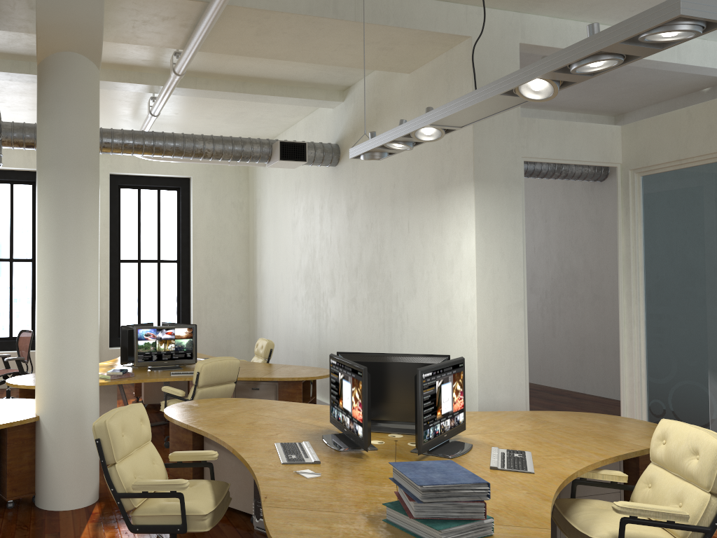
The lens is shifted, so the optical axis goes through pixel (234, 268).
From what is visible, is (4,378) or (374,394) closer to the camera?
(374,394)

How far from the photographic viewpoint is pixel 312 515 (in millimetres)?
2820

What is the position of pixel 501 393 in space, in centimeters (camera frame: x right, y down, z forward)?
(252, 117, 584)

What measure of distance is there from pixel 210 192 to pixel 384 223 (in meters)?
5.46

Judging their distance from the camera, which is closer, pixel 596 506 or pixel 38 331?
pixel 596 506

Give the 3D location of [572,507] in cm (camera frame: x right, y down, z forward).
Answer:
(194, 137, 356)

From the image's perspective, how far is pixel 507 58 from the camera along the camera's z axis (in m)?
5.98

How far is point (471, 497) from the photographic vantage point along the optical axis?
2572 millimetres

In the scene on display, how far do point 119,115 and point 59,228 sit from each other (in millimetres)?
5014

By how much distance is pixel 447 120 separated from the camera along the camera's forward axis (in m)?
4.15

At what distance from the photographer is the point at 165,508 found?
3.58 metres

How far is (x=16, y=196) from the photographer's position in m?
17.7

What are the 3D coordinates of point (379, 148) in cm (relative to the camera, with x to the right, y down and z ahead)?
(117, -97, 499)

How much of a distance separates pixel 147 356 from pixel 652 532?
224 inches

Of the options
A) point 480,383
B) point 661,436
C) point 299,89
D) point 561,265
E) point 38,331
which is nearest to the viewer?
point 661,436

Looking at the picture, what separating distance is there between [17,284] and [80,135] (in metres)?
13.6

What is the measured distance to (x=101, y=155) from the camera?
1168 centimetres

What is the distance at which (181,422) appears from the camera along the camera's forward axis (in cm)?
480

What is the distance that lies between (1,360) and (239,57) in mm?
7033

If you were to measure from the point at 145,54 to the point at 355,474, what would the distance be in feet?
17.7

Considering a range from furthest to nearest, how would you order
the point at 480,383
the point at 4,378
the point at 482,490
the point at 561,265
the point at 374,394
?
the point at 561,265
the point at 4,378
the point at 480,383
the point at 374,394
the point at 482,490

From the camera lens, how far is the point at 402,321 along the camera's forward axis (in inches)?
276

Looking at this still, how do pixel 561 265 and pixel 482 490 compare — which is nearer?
pixel 482 490
